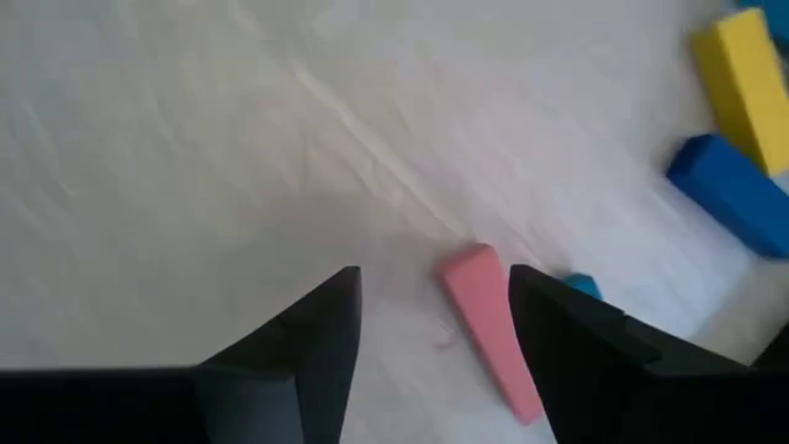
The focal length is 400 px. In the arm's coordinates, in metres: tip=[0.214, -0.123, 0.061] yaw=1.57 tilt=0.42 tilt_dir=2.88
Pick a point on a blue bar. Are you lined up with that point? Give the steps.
Blue bar: at (734, 194)
Going straight down, the gripper lands at: (400, 273)
Offset right in the picture ≈ 0.157 m
Offset up in the picture ≈ 0.036 m
Picture right, in the arm's axes = (cos(yaw), sin(yaw)) = (cos(1.57), sin(1.57)) = (0.001, 1.000)
Picture up, in the arm's axes = (-sin(yaw), cos(yaw)) = (-1.000, 0.001)
Move = offset right × picture right + offset up × picture up = 0.157 × (0.001, 1.000) + 0.036 × (-1.000, 0.001) = (-0.036, 0.157) m
Target = tip + move = (0.214, -0.123) + (-0.036, 0.157) = (0.178, 0.034) m
Distance to move = √((-0.036)² + 0.157²) = 0.161 m
Lined up (within 0.02 m)? 0.161 ≥ 0.02, so no
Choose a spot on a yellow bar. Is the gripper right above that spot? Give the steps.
Yellow bar: at (740, 72)
Going straight down, the gripper lands at: (400, 273)
Offset right in the picture ≈ 0.158 m
Offset up in the picture ≈ 0.093 m
Picture right, in the arm's axes = (cos(yaw), sin(yaw)) = (cos(1.57), sin(1.57)) = (0.001, 1.000)
Picture up, in the arm's axes = (-sin(yaw), cos(yaw)) = (-1.000, 0.001)
Move = offset right × picture right + offset up × picture up = 0.158 × (0.001, 1.000) + 0.093 × (-1.000, 0.001) = (-0.093, 0.158) m
Target = tip + move = (0.214, -0.123) + (-0.093, 0.158) = (0.121, 0.035) m
Distance to move = √((-0.093)² + 0.158²) = 0.183 m
Lined up (within 0.02 m)? 0.183 ≥ 0.02, so no
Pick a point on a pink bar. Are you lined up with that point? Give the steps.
Pink bar: at (492, 329)
Going straight down, the gripper lands at: (400, 273)
Offset right in the picture ≈ 0.038 m
Offset up in the picture ≈ -0.023 m
Picture right, in the arm's axes = (cos(yaw), sin(yaw)) = (cos(1.57), sin(1.57)) = (0.001, 1.000)
Picture up, in the arm's axes = (-sin(yaw), cos(yaw)) = (-1.000, 0.001)
Move = offset right × picture right + offset up × picture up = 0.038 × (0.001, 1.000) + (-0.023) × (-1.000, 0.001) = (0.023, 0.038) m
Target = tip + move = (0.214, -0.123) + (0.023, 0.038) = (0.237, -0.085) m
Distance to move = √(0.023² + 0.038²) = 0.044 m
Lined up (within 0.02 m)? 0.044 ≥ 0.02, so no
